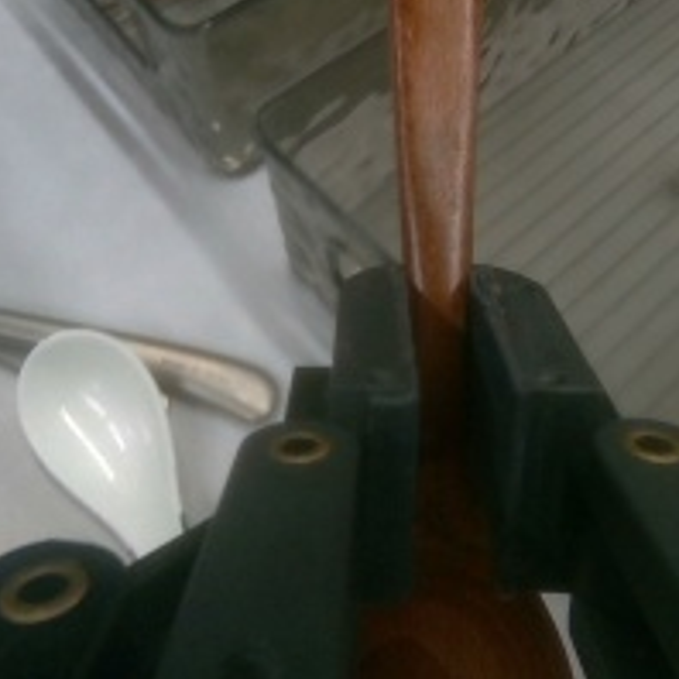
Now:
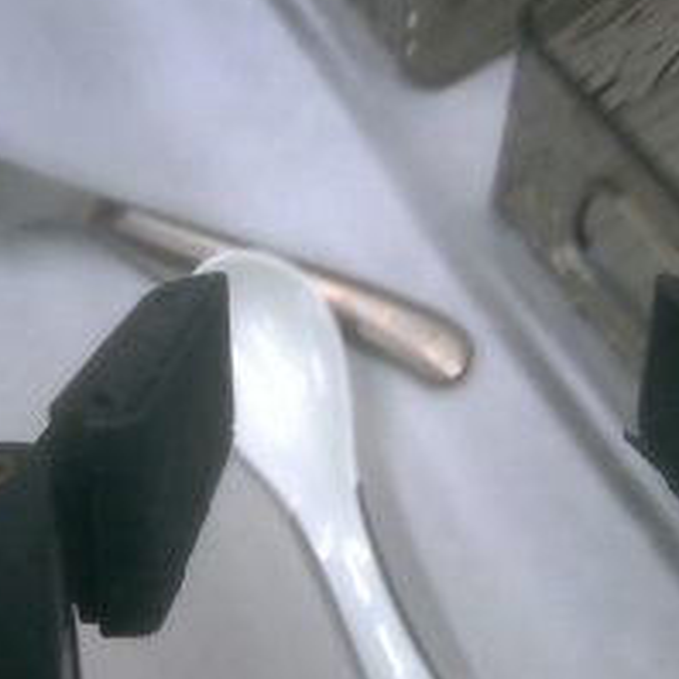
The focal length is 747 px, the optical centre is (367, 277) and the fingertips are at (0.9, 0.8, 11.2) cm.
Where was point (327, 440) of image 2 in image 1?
[153, 478]
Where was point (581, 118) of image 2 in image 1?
[307, 194]
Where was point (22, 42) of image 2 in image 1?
out of view
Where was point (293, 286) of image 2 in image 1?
[116, 354]
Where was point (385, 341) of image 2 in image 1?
[204, 391]
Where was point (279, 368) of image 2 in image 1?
[108, 424]
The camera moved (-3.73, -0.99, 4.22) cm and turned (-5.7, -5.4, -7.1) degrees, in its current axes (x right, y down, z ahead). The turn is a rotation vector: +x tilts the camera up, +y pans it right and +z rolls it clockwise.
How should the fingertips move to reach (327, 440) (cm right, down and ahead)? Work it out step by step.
Match in image 1: (153, 478)
Lens distortion: small
Without the rotation = (153, 478) rotated by (5.7, 5.4, 7.1) degrees = (213, 374)
Disparity in x = 213 - 327 = -114 px
Pixels from centre = 213 - 367 = -154 px
Depth = (focal length · move right - pixels from centre · move ahead) / disparity = (747 · (-3.73) - (-154) · 4.22) / (-114) = (-2786.31 - (-649.88)) / (-114) = -2136.43 / (-114) = 18.7 cm
Right of the camera = (x - centre x) · depth / focal length = (327 - 367) · 18.7 / 747 = -1.0 cm
Down from the camera = (y - centre y) · depth / focal length = (440 - 277) · 18.7 / 747 = 4.1 cm
From the fingertips = (right, down, depth) - fingertips = (-1.0, 4.1, 18.7) - (0.9, 0.8, 11.2) = (-1.9, 3.3, 7.5) cm
Between the fingers? no
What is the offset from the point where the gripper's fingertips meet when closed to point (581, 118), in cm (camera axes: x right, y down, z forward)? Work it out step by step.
Match in image 1: (307, 194)
Lens distortion: small
Without the rotation = (307, 194) rotated by (5.7, 5.4, 7.1) degrees = (393, 116)
Disparity in x = 393 - 581 = -188 px
Pixels from centre = 393 - 367 = 26 px
Depth = (focal length · move right - pixels from centre · move ahead) / disparity = (747 · (-3.73) - 26 · 4.22) / (-188) = (-2786.31 - 109.72) / (-188) = -2896.03 / (-188) = 15.4 cm
Right of the camera = (x - centre x) · depth / focal length = (581 - 367) · 15.4 / 747 = 4.4 cm
Down from the camera = (y - centre y) · depth / focal length = (118 - 277) · 15.4 / 747 = -3.3 cm
From the fingertips = (right, down, depth) - fingertips = (4.4, -3.3, 15.4) - (0.9, 0.8, 11.2) = (3.5, -4.1, 4.2) cm
Between the fingers? no
